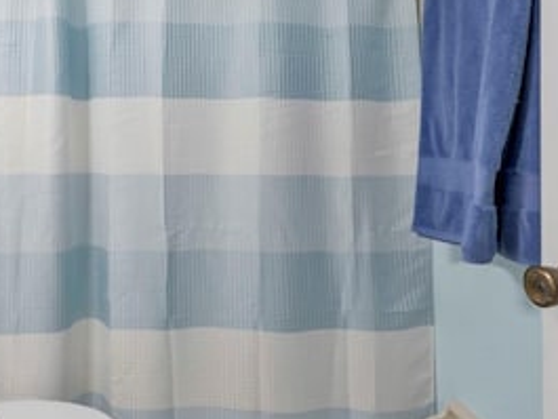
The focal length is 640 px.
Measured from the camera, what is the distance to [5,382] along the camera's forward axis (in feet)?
5.17

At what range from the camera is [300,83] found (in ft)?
5.46

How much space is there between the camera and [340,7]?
1666mm

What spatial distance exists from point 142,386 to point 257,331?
0.33 meters

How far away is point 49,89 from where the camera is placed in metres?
1.51

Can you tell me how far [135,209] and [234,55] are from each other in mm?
473

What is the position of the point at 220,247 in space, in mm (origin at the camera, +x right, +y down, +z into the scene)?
(-162, 97, 1669)

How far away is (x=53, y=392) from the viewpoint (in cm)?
158

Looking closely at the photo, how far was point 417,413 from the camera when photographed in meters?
1.77

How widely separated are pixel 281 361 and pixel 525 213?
0.76m

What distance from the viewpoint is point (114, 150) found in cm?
158

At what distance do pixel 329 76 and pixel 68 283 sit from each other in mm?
869

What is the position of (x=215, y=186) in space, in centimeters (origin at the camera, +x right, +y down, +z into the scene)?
(-17, -6, 165)

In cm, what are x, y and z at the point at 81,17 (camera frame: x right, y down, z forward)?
(-52, -50, 159)

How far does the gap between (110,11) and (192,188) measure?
502 millimetres

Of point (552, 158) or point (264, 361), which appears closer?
point (552, 158)

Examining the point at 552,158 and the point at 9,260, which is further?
the point at 9,260

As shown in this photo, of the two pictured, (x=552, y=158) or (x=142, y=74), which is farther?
(x=142, y=74)

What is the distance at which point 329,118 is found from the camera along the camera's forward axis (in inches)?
66.3

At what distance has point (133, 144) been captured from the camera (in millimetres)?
1596

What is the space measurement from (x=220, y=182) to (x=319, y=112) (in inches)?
12.3
